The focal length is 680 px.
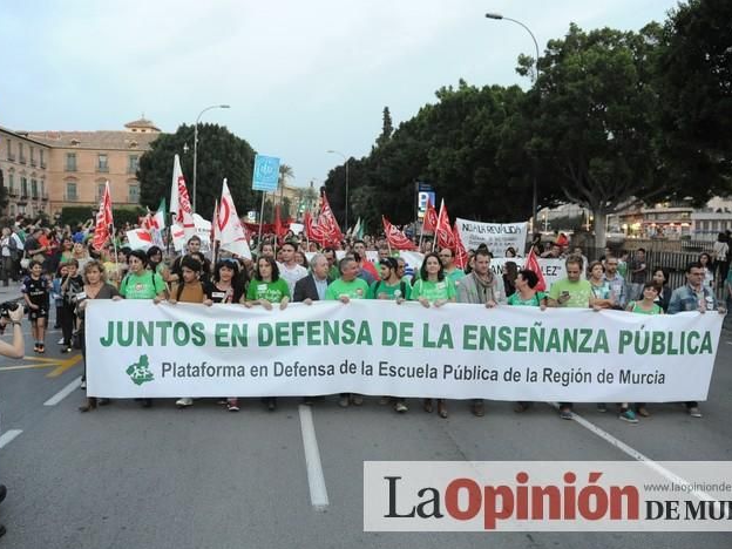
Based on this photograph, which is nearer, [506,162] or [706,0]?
[706,0]

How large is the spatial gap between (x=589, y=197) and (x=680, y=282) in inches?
558

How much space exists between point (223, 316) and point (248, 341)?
0.38 meters

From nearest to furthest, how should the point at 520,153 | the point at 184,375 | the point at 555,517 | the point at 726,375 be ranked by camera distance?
the point at 555,517 → the point at 184,375 → the point at 726,375 → the point at 520,153

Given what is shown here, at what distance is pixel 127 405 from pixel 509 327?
4211 millimetres

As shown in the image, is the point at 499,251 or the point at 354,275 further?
the point at 499,251

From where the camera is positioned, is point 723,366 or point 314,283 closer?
point 314,283

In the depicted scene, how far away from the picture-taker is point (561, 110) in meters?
28.1

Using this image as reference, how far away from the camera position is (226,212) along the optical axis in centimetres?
1092

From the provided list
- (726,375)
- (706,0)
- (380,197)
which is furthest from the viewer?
(380,197)

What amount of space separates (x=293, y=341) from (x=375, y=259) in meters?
10.6

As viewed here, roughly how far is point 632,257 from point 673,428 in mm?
10345

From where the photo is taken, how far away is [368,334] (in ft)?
23.9

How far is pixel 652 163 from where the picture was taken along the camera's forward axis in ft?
92.2

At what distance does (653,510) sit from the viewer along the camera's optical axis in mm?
4827

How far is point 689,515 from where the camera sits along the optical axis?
477 centimetres

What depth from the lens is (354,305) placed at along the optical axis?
7270mm

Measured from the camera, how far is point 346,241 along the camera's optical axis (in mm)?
25637

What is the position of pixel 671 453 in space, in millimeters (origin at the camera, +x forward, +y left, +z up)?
(6041, -2749, -1609)

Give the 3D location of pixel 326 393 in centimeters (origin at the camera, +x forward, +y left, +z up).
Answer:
(733, 42, -128)

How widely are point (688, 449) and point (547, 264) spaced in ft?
33.6

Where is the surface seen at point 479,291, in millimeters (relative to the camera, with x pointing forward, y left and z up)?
(7778, -1302, -195)

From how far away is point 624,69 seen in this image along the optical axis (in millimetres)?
26659
